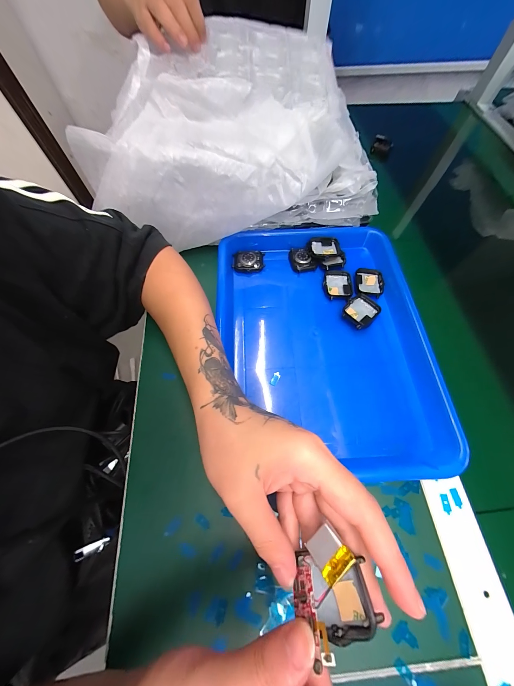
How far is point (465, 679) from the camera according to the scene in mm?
190

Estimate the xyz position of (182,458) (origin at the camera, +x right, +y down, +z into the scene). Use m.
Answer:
(-0.079, 0.123, 0.258)

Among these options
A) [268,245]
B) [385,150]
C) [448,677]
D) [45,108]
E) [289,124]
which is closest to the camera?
[448,677]

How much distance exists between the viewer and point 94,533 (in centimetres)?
27.8

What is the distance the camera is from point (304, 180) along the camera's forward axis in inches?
11.42

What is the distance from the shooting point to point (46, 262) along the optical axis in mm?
213

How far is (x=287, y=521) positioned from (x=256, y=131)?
38.8 cm

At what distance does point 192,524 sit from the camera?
0.235 metres

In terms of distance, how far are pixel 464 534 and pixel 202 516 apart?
250 mm

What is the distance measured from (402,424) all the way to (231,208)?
0.331 m

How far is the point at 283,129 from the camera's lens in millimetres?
289

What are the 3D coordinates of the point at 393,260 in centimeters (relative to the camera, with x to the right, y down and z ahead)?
(20.4, -12.3, 36.2)

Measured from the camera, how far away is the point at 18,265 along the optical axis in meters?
0.201

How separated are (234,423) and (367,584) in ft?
0.368

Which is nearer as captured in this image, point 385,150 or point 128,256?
point 128,256

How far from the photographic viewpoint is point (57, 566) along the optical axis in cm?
25.3

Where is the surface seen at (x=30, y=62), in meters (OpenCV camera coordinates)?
(-0.771, -0.953, 0.825)

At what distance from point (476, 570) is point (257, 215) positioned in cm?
43.4

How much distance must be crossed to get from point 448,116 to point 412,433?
0.814 metres

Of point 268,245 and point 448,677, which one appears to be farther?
point 268,245

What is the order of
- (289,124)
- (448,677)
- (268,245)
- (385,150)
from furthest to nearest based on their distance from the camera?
(385,150) > (268,245) > (289,124) > (448,677)

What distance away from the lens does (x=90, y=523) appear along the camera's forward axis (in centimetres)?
28.0
